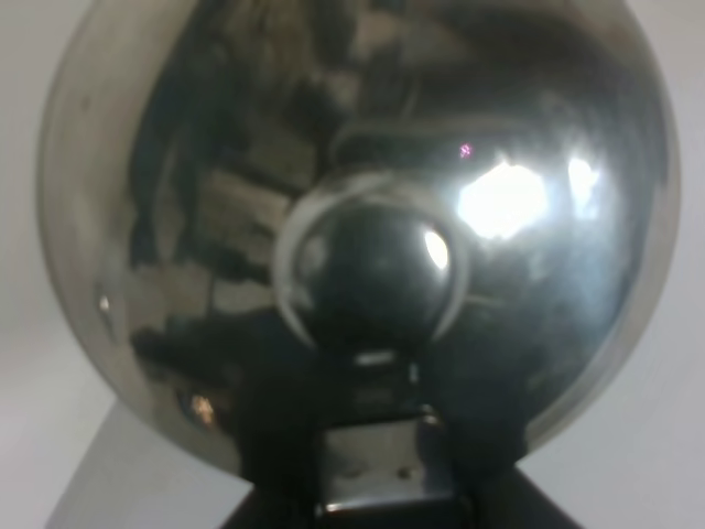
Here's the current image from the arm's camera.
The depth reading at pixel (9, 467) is 28 centimeters.
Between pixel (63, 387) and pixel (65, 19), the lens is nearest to pixel (65, 19).
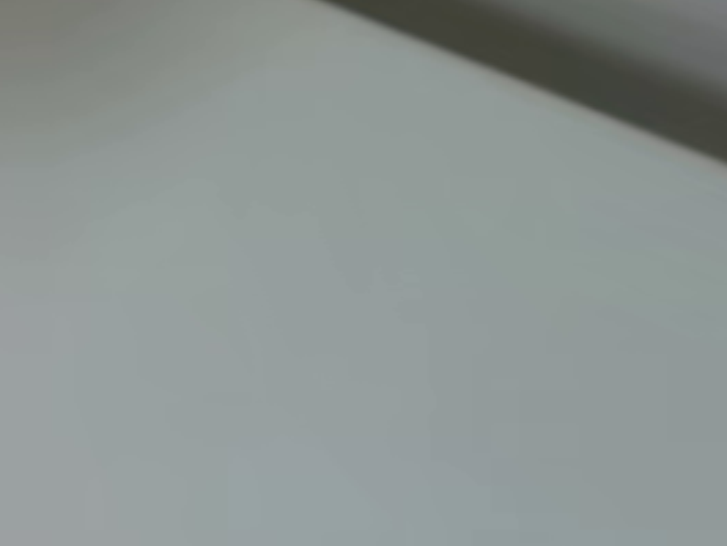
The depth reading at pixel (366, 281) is 39 centimeters.
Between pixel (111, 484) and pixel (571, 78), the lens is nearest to pixel (111, 484).
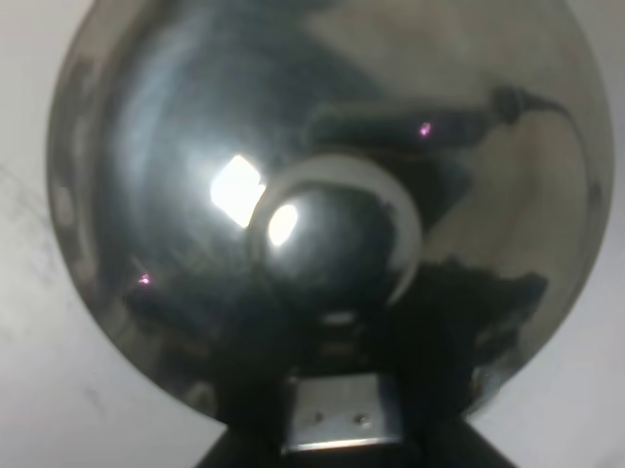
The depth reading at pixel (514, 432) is 30 centimeters.
